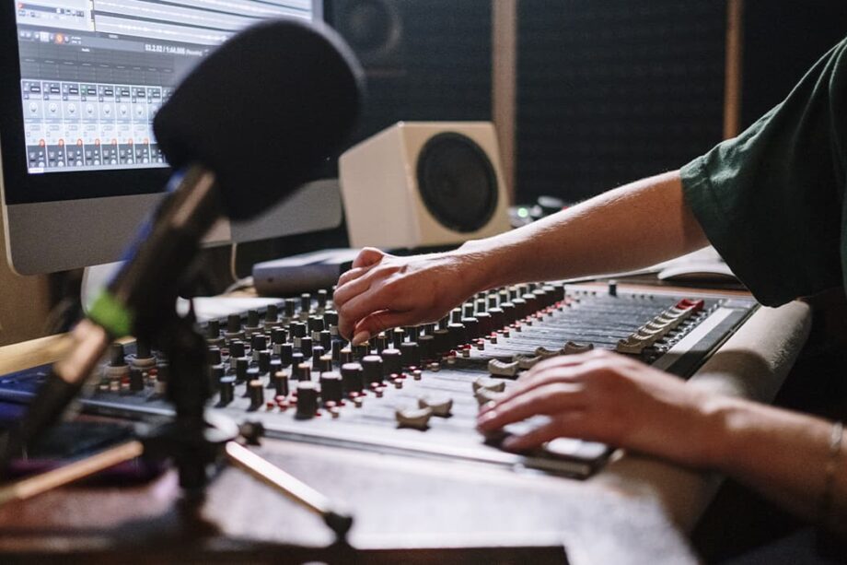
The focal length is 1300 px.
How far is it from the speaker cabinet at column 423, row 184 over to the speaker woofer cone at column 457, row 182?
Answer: 6.2 centimetres.
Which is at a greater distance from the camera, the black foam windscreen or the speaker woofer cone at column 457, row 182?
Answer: The speaker woofer cone.
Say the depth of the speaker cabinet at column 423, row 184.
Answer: 136.8 centimetres.
